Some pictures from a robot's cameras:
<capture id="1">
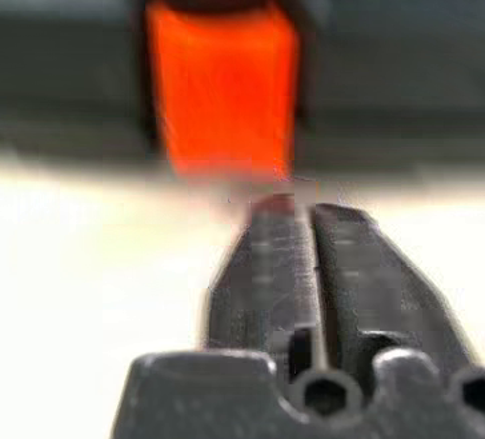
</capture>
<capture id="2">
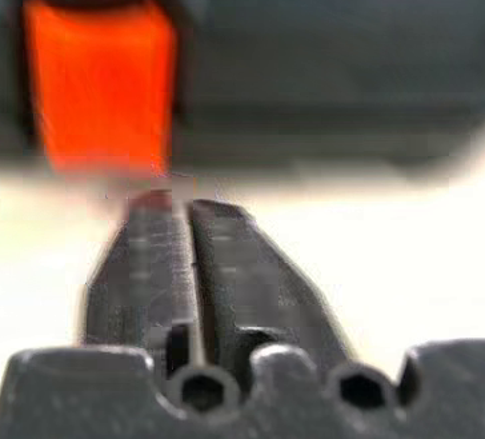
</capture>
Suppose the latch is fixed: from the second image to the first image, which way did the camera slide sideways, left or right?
left
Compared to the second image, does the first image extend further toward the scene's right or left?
left
